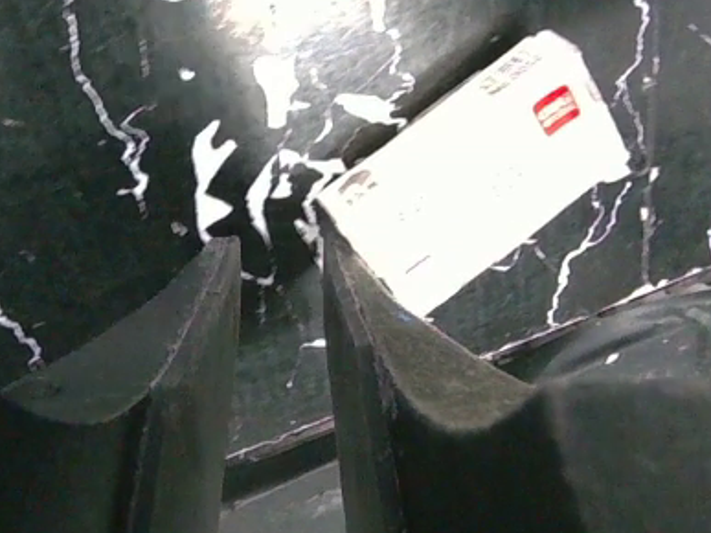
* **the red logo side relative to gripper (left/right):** right
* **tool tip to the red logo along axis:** 0.6in
